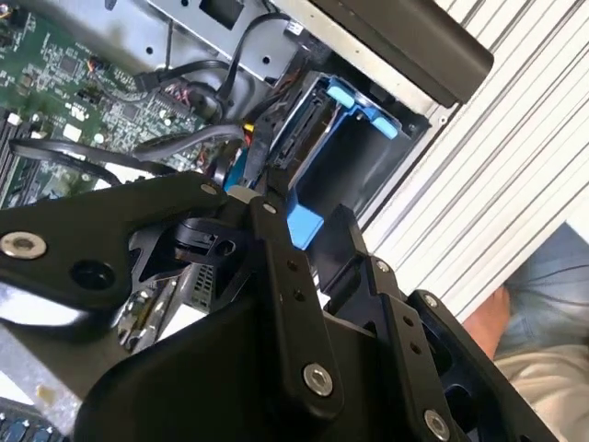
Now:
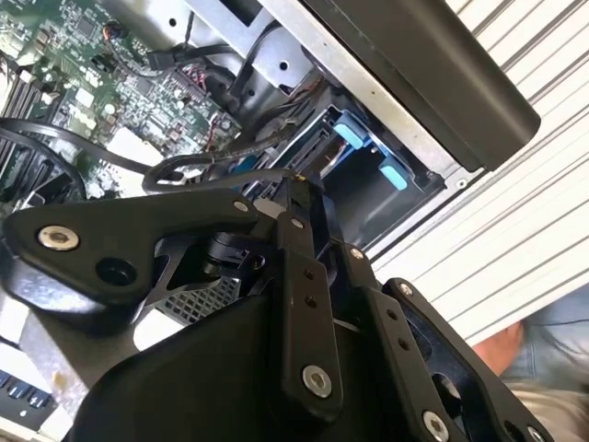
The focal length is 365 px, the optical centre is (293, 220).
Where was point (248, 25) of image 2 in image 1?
[230, 29]
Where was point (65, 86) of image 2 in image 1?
[52, 123]
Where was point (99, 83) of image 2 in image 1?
[85, 116]
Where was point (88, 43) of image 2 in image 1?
[72, 80]
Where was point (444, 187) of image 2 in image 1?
[429, 126]
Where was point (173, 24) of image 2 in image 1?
[150, 52]
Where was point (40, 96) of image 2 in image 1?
[28, 136]
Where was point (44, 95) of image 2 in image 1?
[34, 133]
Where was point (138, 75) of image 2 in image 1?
[123, 101]
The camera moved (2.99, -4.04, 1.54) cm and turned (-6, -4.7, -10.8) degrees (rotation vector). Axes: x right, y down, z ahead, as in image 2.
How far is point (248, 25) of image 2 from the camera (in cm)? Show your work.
In image 1: (230, 29)
Lens distortion: small
Corrected for the turn = (230, 29) rotated by (6, 4.7, 10.8) degrees = (300, -27)
Parallax in x = 300 - 248 = 52 px
Pixels from centre = 300 - 293 = 7 px
Depth = (focal length * move right - pixels from centre * move ahead) / parallax = (365 * 2.99 - 7 * 1.54) / 52 = (1091.35 - 10.78) / 52 = 1080.57 / 52 = 20.8 cm
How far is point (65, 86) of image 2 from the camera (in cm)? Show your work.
In image 1: (52, 123)
Lens distortion: small
Corrected for the turn = (52, 123) rotated by (6, 4.7, 10.8) degrees = (110, 46)
Parallax in x = 110 - 65 = 45 px
Pixels from centre = 110 - 293 = -183 px
Depth = (focal length * move right - pixels from centre * move ahead) / parallax = (365 * 2.99 - (-183) * 1.54) / 45 = (1091.35 - (-281.82)) / 45 = 1373.17 / 45 = 30.5 cm
